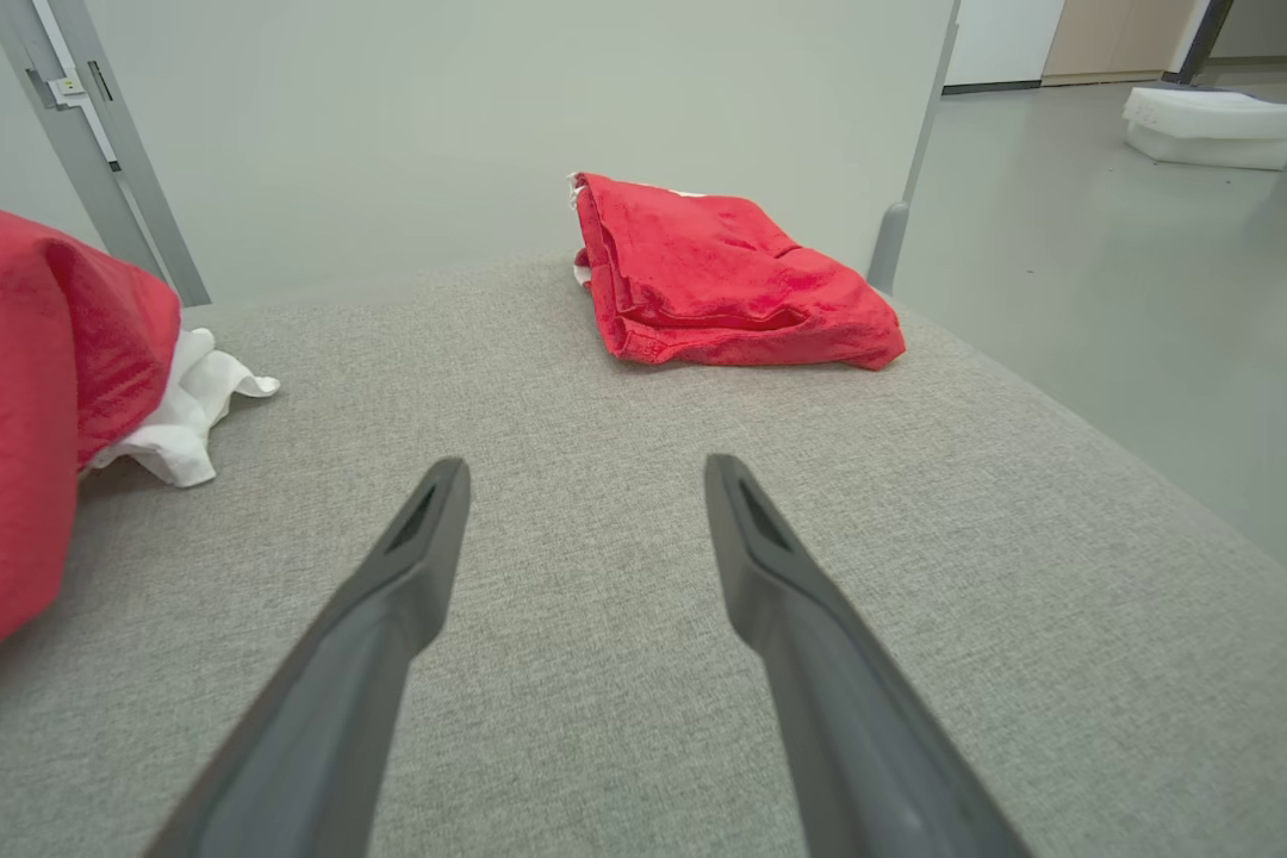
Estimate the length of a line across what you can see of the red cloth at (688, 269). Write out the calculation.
True span ≈ 14.6 cm
Endpoints: (589, 267), (859, 275)
Span in pixels = √((859 − 589)² + (275 − 267)²) = 270 px
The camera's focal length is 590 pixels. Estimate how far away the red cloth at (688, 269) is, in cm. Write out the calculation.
Depth = focal length × true span / span in pixels = 590 × 14.6 / 270 = 31.9 cm
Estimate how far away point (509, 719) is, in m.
0.168
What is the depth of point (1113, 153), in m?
2.299
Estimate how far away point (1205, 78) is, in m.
3.079
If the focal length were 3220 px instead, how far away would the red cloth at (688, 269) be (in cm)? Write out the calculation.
Depth = focal length × true span / span in pixels = 3220 × 14.6 / 270 = 174.1 cm
